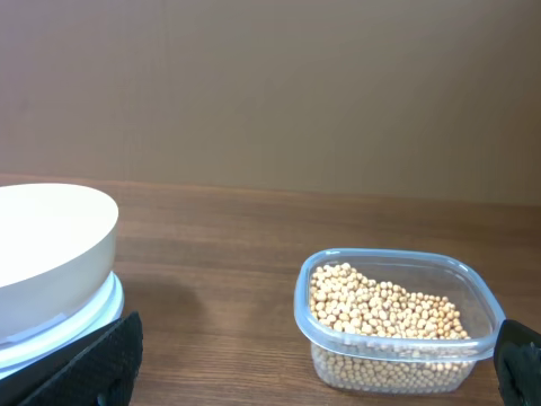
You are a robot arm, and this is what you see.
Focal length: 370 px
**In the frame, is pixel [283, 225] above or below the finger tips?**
Above

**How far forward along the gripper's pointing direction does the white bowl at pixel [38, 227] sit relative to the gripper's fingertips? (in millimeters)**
231

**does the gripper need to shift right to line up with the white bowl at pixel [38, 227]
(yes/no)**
No

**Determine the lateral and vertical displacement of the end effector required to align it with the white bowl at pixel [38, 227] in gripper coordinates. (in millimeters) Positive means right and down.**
(-270, 94)

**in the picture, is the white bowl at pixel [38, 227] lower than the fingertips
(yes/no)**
No

